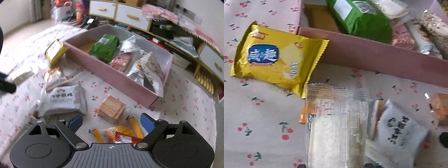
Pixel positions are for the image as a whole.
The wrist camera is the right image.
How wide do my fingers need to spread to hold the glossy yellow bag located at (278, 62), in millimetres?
Maybe 55 mm.
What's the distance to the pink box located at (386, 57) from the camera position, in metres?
The camera is 0.280 m from the pink box located at (386, 57).
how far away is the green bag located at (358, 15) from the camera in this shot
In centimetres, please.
Somewhere near 28.5 cm.
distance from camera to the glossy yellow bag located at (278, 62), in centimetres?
It's about 23.7 cm away.
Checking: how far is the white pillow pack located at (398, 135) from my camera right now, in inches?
Somewhere near 9.2 in.
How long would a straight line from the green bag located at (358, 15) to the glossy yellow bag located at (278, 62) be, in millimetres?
The distance is about 120 mm.
